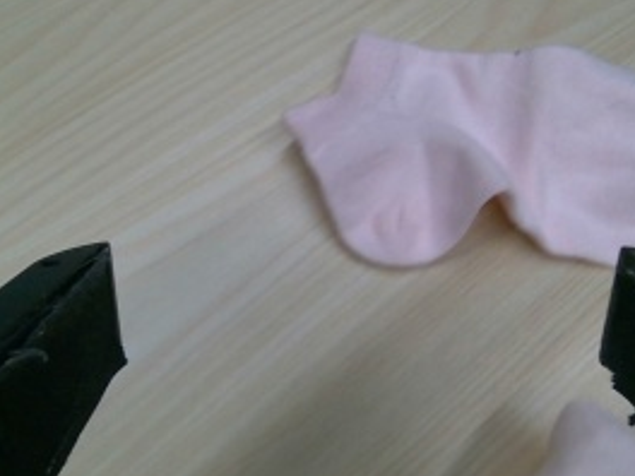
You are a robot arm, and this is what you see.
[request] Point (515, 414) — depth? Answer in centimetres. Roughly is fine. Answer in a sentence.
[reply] From the lens, point (515, 414) is about 16 centimetres away.
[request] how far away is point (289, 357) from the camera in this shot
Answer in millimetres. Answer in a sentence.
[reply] Relative to the camera, point (289, 357) sits at a depth of 166 millimetres.
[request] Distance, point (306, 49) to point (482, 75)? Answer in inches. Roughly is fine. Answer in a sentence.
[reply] The estimated distance from point (482, 75) to point (306, 49) is 3 inches.
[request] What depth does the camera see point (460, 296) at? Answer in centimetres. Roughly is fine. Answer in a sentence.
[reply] From the lens, point (460, 296) is about 18 centimetres away.
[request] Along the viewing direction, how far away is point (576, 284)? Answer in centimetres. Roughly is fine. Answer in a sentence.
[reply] The camera is separated from point (576, 284) by 18 centimetres.
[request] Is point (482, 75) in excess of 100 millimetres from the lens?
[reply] Yes
